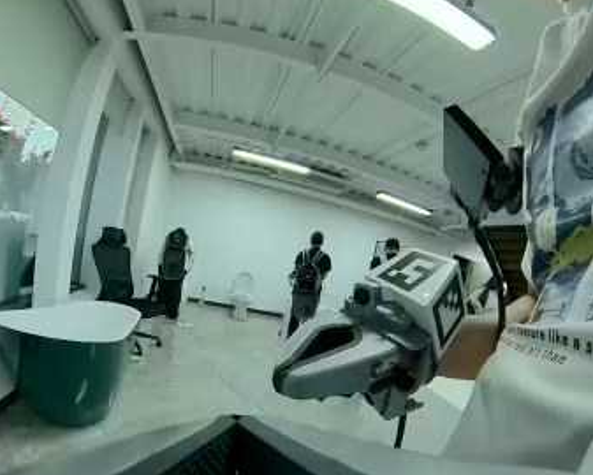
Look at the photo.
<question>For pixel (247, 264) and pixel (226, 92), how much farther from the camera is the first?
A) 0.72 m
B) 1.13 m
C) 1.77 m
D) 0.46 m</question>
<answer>C</answer>
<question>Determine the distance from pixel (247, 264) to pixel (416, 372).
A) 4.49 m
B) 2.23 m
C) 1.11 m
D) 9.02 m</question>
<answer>A</answer>
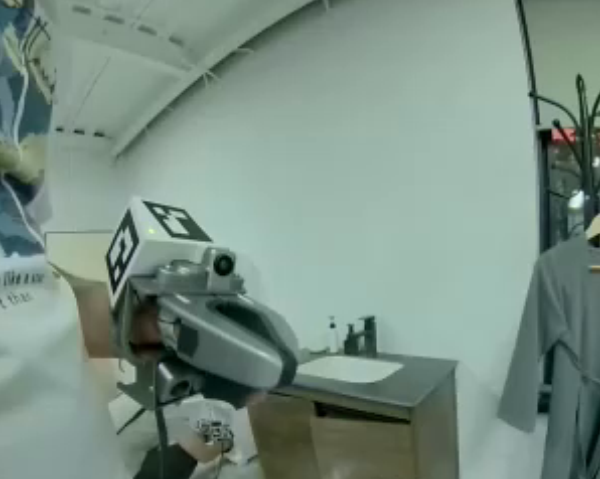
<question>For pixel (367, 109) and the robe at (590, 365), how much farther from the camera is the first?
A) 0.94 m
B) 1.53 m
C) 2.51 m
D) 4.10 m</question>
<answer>A</answer>
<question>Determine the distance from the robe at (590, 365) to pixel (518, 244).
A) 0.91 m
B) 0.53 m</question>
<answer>B</answer>
